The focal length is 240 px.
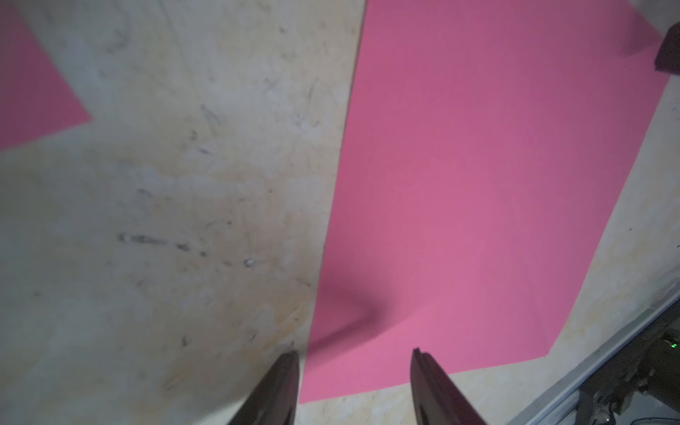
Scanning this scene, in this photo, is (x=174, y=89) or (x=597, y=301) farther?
(x=597, y=301)

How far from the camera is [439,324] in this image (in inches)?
4.74

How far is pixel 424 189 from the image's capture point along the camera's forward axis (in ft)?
0.307

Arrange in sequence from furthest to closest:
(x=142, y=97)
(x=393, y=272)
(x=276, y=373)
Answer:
(x=393, y=272), (x=276, y=373), (x=142, y=97)

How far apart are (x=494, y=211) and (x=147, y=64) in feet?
0.433

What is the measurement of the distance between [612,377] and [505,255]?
0.211 metres

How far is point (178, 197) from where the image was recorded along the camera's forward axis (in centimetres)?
6.5

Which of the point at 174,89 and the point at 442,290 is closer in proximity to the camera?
the point at 174,89

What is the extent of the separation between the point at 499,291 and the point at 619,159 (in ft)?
0.340

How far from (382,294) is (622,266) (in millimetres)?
217

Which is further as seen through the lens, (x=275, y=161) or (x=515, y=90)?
(x=515, y=90)

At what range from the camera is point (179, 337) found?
7.5 centimetres

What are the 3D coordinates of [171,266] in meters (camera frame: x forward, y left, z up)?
(0.069, 0.050, -0.012)

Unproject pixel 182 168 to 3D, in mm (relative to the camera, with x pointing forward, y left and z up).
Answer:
(63, 43, 13)

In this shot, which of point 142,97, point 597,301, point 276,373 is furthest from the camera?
point 597,301

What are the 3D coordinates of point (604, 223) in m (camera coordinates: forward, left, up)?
(0.155, -0.169, -0.001)

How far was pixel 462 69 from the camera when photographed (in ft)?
0.279

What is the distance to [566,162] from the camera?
121 mm

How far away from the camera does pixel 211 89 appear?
2.40 inches

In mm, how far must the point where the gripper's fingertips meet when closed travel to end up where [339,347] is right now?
6

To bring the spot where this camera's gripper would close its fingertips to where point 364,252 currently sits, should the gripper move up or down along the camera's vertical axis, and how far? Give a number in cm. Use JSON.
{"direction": "up", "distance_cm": 3.9}

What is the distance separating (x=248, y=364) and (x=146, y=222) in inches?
2.23

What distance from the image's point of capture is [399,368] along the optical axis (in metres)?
0.119

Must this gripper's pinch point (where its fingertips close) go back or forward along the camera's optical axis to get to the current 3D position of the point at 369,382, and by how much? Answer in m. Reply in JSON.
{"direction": "forward", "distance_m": 0.018}

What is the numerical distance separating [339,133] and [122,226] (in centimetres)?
6.4

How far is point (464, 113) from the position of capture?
9.1cm

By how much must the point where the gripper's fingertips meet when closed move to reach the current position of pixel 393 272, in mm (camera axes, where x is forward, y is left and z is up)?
(5, -20, 30)
